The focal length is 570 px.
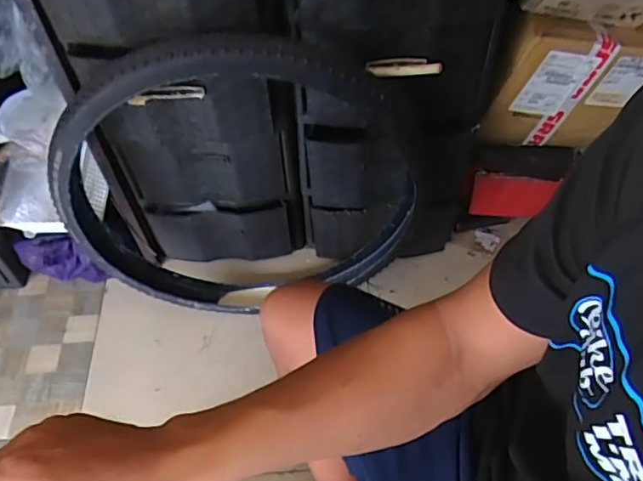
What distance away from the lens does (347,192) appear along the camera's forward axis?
112.2cm

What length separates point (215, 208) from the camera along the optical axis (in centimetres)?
120.0

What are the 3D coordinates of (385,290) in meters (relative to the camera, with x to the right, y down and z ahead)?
(0.146, 0.113, 1.303)

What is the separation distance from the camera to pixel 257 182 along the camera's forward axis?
3.838 ft

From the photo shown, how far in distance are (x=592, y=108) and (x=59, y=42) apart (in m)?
0.943

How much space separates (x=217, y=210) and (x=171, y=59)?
456mm

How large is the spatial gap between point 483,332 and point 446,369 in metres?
0.045

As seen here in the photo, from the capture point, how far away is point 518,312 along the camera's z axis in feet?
1.179

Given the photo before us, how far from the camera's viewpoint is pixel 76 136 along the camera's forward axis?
88.7cm

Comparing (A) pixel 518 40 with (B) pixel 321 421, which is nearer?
(B) pixel 321 421

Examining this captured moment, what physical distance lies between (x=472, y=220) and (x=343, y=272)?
1.169ft

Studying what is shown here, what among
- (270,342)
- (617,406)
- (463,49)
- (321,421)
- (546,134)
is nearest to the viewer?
(617,406)

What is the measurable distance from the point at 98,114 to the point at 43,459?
657mm

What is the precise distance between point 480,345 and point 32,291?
1.213 m

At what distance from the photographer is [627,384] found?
26.8 cm

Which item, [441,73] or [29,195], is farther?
[29,195]

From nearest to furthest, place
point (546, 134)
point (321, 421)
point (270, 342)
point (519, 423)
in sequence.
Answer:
point (321, 421)
point (519, 423)
point (270, 342)
point (546, 134)

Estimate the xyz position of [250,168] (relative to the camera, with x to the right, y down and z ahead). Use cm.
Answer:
(-14.0, -14.2, 113.4)

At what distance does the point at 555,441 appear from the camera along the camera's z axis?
0.417 meters

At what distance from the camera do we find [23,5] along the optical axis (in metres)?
0.829

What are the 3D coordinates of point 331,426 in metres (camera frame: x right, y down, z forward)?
(0.007, 0.125, 0.386)

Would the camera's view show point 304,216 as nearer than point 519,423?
No

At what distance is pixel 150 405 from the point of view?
1161mm
